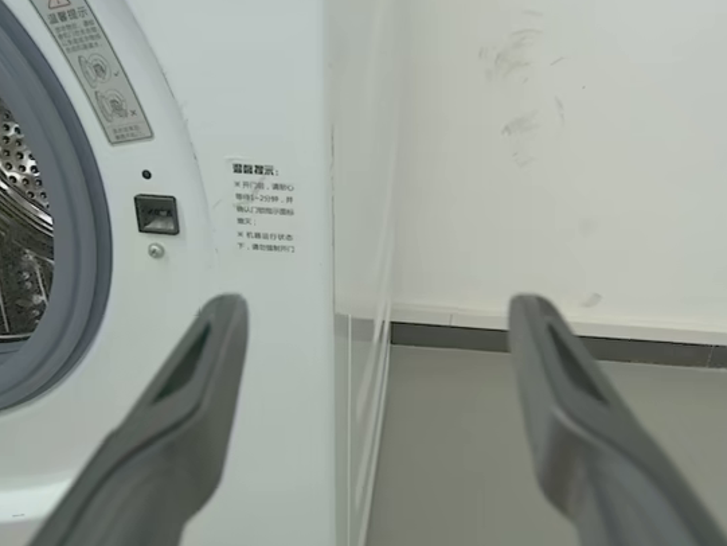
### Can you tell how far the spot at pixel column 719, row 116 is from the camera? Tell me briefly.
That's 86.2 cm.

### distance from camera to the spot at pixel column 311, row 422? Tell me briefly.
Maybe 40.2 cm.

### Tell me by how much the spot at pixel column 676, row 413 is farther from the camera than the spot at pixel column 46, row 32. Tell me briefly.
62.1 cm, approximately.

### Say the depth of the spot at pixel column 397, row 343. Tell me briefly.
Maybe 111.0 cm.

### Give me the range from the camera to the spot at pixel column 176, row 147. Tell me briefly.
That's 34.7 cm.

